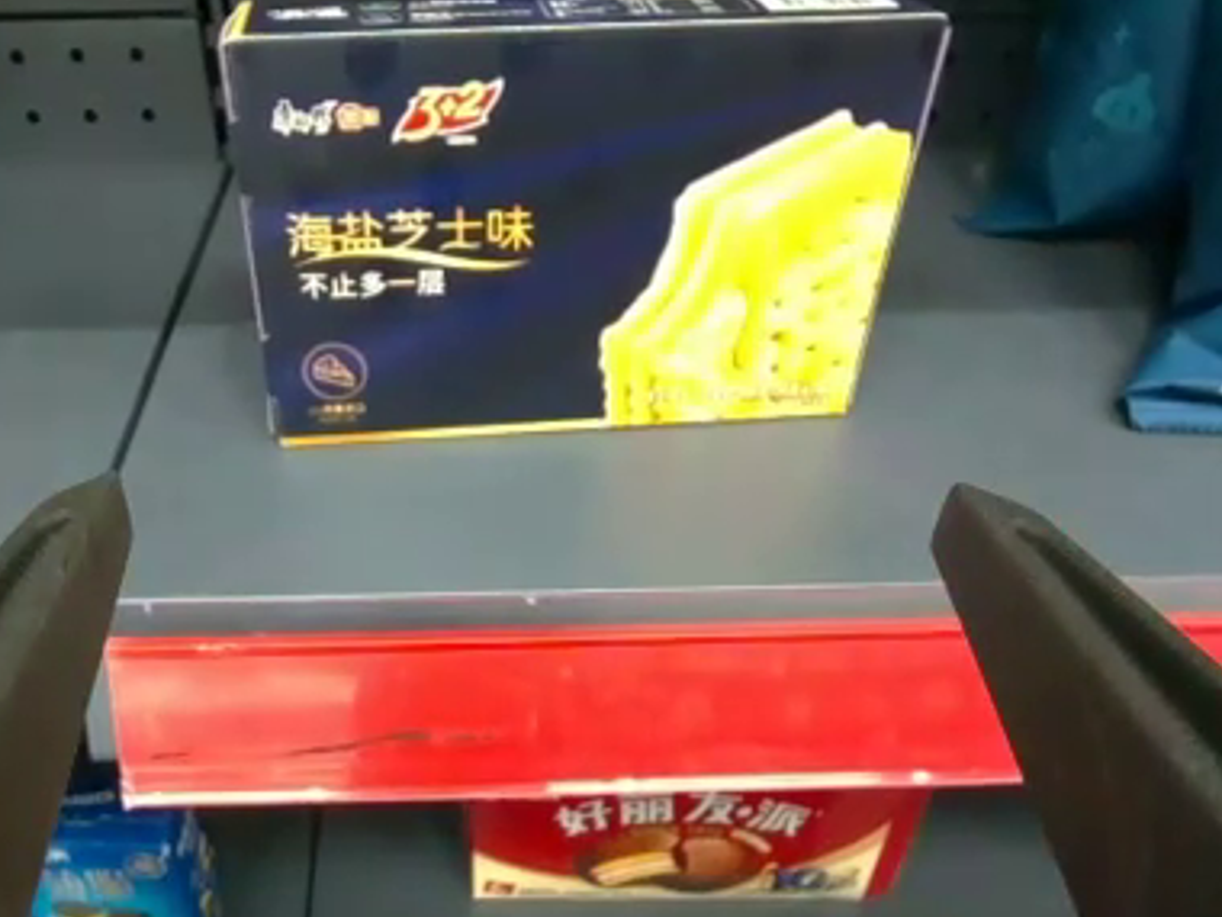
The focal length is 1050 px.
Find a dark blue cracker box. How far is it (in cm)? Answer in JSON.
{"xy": [574, 181], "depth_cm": 24.2}
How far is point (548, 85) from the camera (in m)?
0.229
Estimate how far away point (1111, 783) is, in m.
0.091
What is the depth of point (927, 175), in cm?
42.7
